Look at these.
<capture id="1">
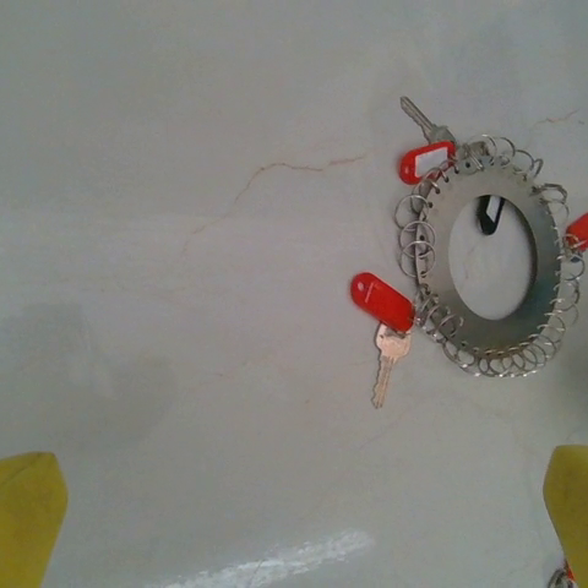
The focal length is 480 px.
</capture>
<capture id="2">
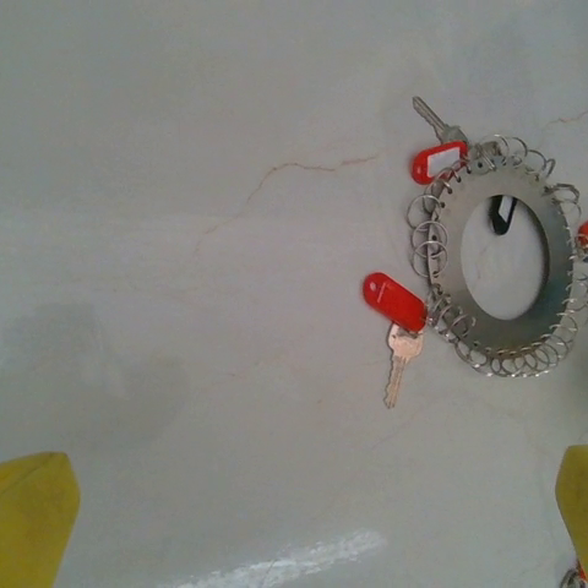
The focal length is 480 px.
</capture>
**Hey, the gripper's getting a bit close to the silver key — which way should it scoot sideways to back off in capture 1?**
left

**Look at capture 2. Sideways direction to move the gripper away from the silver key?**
left

